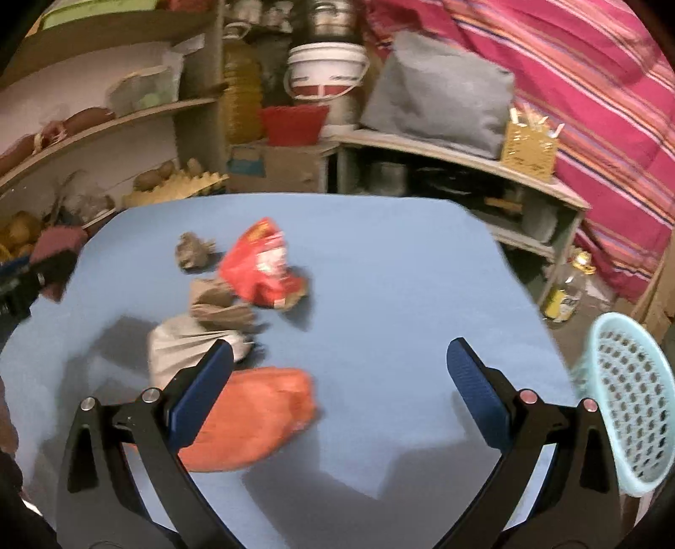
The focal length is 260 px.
Which is farther from the spot the photo was taken from, the whitish bag at (185, 346) or the red wrapper at (257, 265)? -> The red wrapper
Which is farther from the spot the photo was taken from, the table at (401, 275) or the red tub at (292, 125)? -> The red tub
Which is farther from the spot the photo was taken from, the orange bag at (252, 415) or the grey cushion at (438, 95)? -> The grey cushion
Which is farther from the spot the photo was taken from, the white bucket at (327, 70) or the crumpled brown paper at (220, 305)? -> The white bucket
